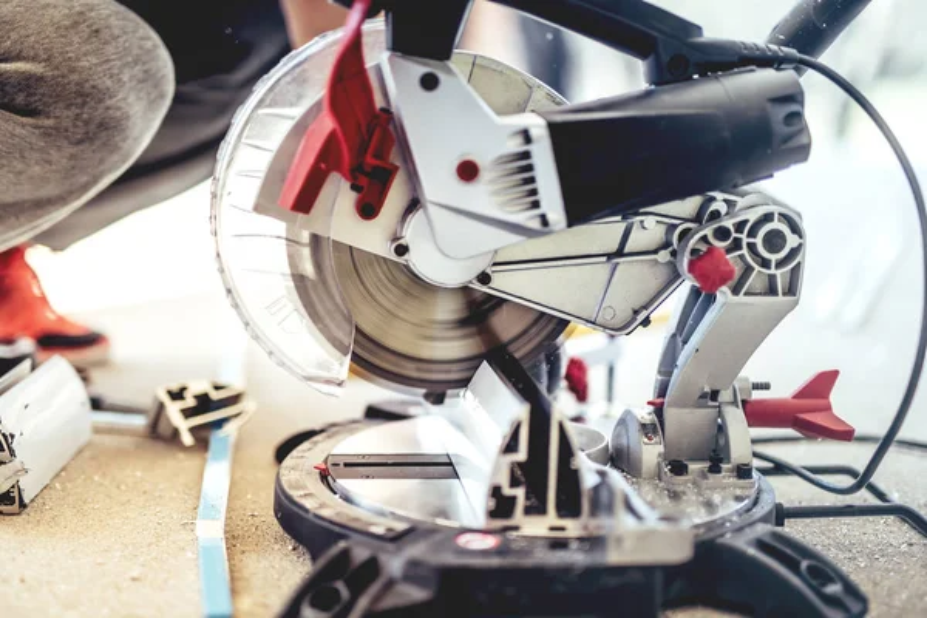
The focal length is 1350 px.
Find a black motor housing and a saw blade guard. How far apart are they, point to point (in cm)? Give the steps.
Black motor housing: pixel (677, 139), depth ≈ 101.4 cm
Saw blade guard: pixel (277, 229), depth ≈ 111.3 cm
Offset in the image plane ≈ 31.9 cm
Depth offset = 111.3 − 101.4 = 9.9 cm
Total distance = √(offset in the image plane² + depth offset²) = √(31.9² + 9.9²) = 33.4 cm
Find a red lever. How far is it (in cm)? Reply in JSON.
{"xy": [802, 410], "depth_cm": 119.2}
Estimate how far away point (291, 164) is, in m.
1.060
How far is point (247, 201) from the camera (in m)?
1.102
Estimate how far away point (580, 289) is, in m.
1.145
